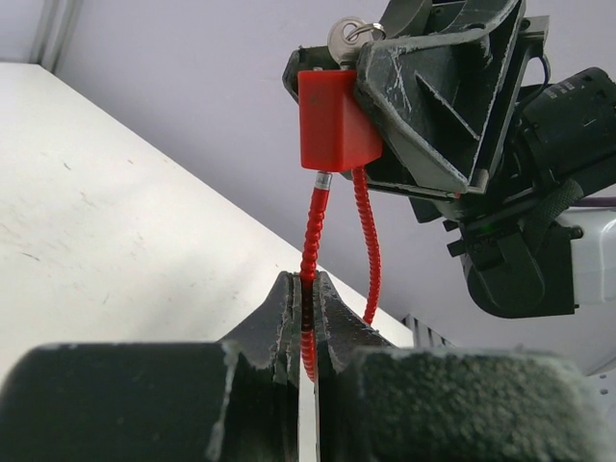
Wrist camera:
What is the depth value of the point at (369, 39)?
about 11.9 centimeters

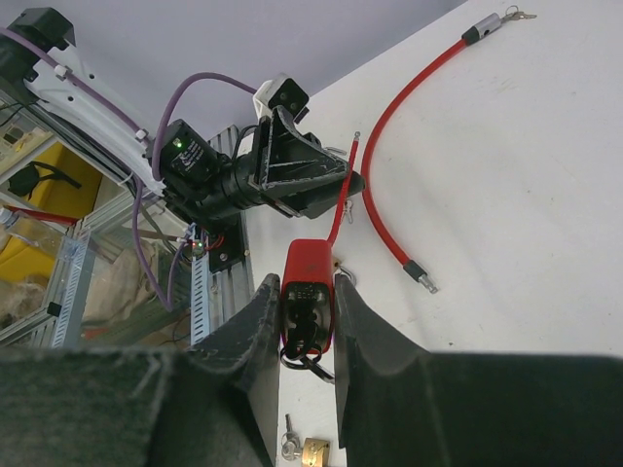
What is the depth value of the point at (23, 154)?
about 188.2 centimeters

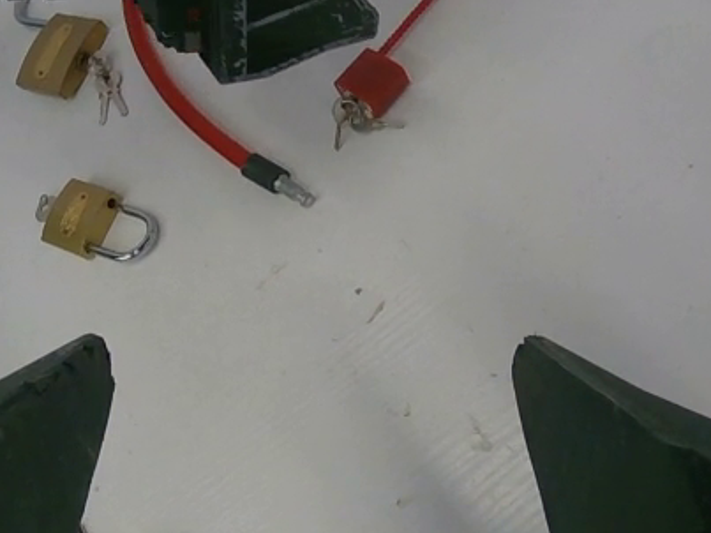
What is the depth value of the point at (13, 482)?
about 9.8 centimeters

